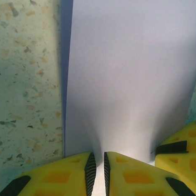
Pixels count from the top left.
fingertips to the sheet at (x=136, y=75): 54 millimeters
